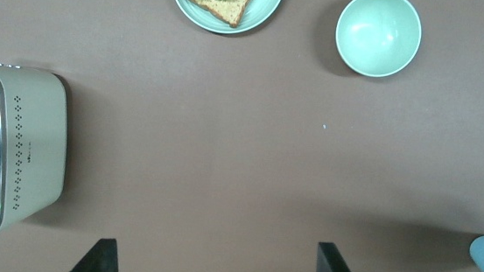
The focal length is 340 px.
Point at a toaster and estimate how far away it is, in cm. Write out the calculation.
Position in the image: (11, 107)
Opposite edges: (11, 65), (11, 224)
Apparent size = 224 − 65 = 159 px
True size ≈ 23.5 cm
Depth = focal length × true size ÷ apparent size = 340 × 23.5 ÷ 159 = 50.3 cm
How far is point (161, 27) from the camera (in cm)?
59.6
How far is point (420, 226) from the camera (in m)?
0.617
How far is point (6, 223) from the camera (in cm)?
48.3
